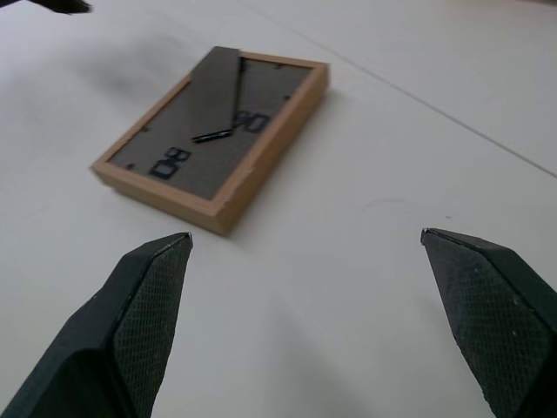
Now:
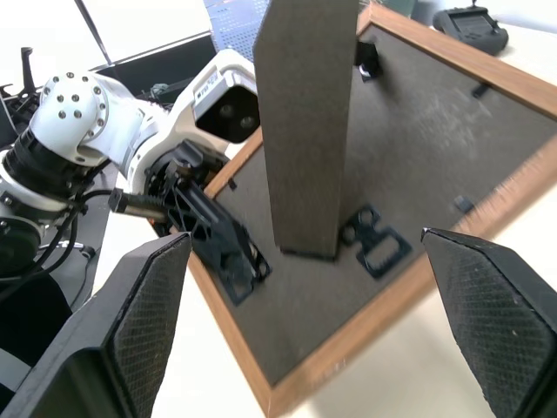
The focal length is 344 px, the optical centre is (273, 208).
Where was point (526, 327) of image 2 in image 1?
on the gripper
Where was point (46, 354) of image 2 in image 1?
on the gripper
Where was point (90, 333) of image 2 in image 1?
on the gripper
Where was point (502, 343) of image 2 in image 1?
on the gripper
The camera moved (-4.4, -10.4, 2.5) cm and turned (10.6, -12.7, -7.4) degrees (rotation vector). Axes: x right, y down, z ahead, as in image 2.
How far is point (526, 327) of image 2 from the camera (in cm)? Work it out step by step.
In image 1: it moves with the camera, so can't triangulate
Estimated depth ≈ 6.2 cm
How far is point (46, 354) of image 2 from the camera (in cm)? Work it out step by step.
In image 1: it moves with the camera, so can't triangulate
Estimated depth ≈ 5.7 cm
